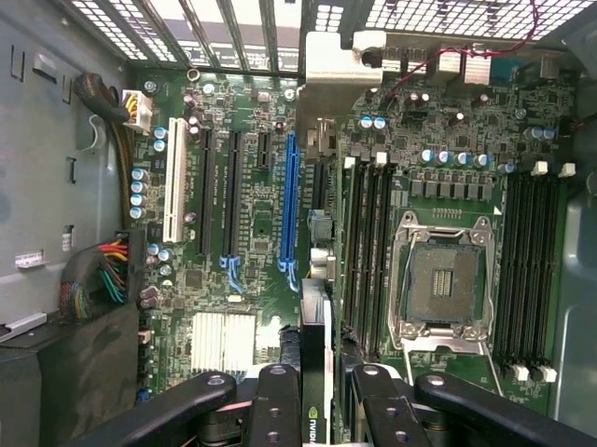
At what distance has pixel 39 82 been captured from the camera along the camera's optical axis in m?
0.176

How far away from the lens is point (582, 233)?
0.859 ft

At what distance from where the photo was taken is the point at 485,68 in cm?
23.8

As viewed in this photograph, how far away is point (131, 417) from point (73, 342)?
0.117 m

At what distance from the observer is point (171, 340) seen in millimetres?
269

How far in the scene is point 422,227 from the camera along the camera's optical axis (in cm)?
26.8

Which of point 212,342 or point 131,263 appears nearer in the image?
point 131,263

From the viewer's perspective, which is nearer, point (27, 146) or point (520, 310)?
point (27, 146)

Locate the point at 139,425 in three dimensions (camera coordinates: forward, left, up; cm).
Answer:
(7.9, 3.4, -4.3)

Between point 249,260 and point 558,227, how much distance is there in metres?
0.231

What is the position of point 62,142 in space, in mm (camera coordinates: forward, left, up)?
(196, 127, 46)

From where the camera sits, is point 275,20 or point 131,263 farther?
point 131,263

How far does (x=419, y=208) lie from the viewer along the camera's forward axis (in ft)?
0.882

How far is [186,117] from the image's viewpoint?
264 mm

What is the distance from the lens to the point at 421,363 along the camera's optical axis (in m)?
0.274

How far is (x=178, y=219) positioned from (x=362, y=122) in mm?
146

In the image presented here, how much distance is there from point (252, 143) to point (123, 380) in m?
0.178

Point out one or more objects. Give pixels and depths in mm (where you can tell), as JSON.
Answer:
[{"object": "gpu", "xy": [317, 336]}, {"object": "empty processor socket", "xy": [447, 280], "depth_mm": 270}, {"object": "motherboard", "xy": [262, 224], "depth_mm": 268}]
